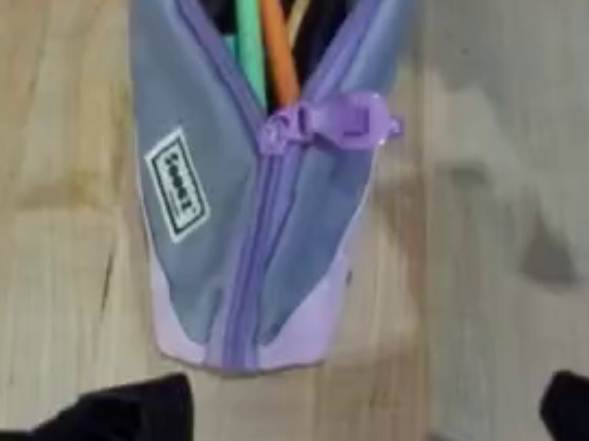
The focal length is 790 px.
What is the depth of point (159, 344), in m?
0.329
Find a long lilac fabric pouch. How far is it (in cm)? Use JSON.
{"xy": [251, 177], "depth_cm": 26.1}
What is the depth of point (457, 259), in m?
0.339
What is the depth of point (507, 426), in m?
0.313
